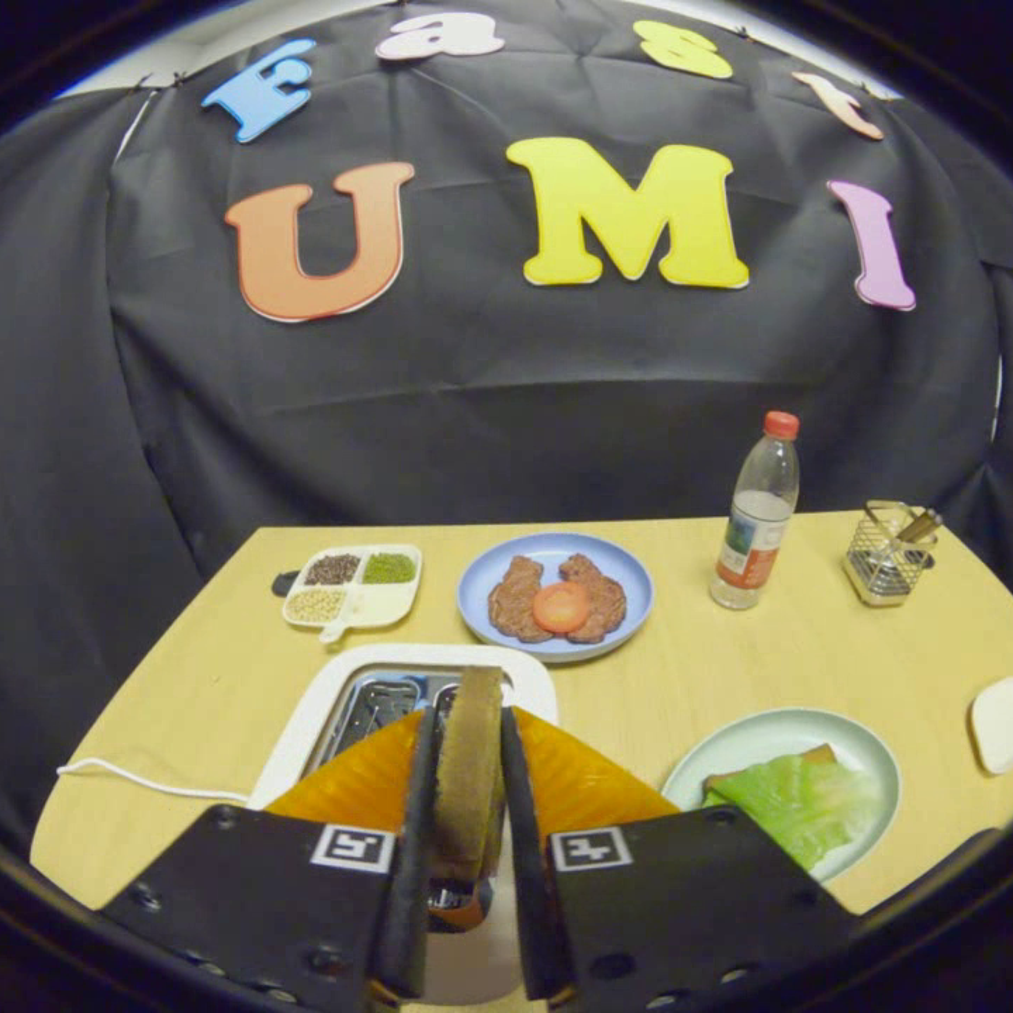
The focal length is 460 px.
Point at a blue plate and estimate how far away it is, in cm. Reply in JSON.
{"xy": [550, 546], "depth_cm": 56.8}
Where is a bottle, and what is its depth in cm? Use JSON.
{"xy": [763, 508], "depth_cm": 37.3}
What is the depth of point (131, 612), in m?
0.66
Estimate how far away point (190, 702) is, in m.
0.36
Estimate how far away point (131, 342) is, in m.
0.60
